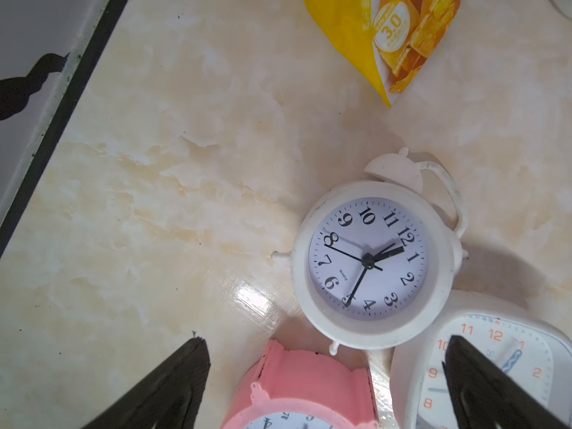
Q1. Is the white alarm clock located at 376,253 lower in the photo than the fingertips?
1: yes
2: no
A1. 2: no

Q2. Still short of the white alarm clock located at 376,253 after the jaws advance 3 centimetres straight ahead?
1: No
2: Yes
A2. 2: Yes

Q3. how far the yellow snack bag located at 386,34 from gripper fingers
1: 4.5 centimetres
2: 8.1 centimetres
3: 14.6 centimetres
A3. 3: 14.6 centimetres

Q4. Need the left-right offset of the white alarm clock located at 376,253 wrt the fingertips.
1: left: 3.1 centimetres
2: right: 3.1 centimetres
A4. 2: right: 3.1 centimetres

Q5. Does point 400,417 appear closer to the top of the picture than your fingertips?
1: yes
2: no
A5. 2: no

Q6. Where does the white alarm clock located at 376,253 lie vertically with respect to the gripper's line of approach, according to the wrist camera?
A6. Up: 0.6 centimetres.

